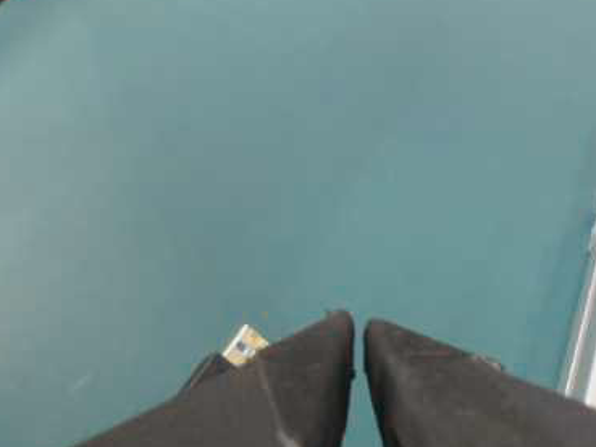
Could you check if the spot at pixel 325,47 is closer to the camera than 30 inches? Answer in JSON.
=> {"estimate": true}
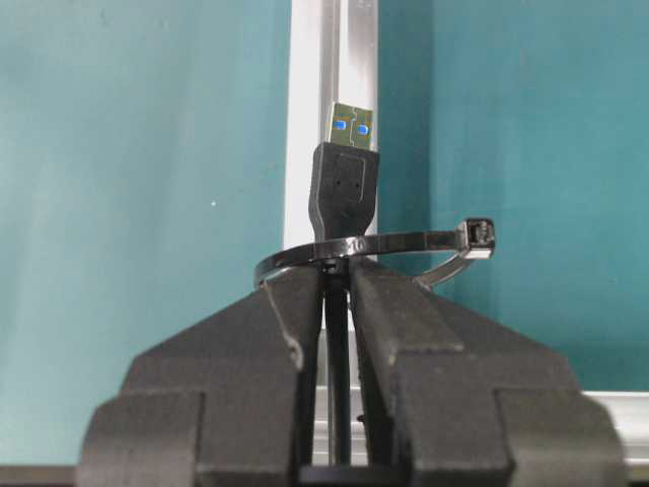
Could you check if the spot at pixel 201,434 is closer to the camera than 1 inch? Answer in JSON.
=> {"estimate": false}
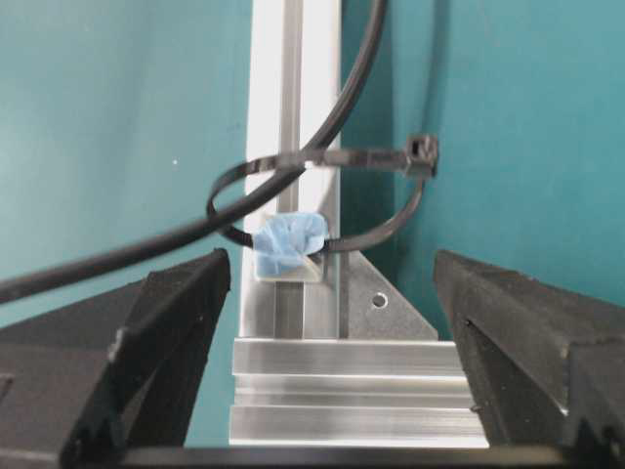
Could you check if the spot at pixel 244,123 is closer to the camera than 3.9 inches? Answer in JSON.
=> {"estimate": false}
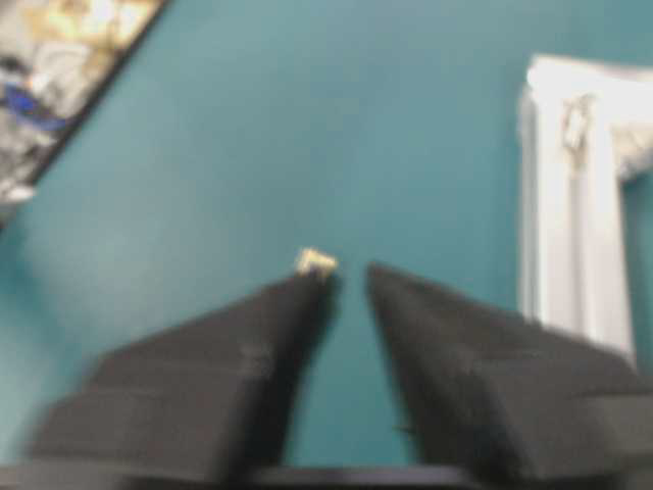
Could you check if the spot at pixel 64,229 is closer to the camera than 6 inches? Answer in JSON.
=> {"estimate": false}
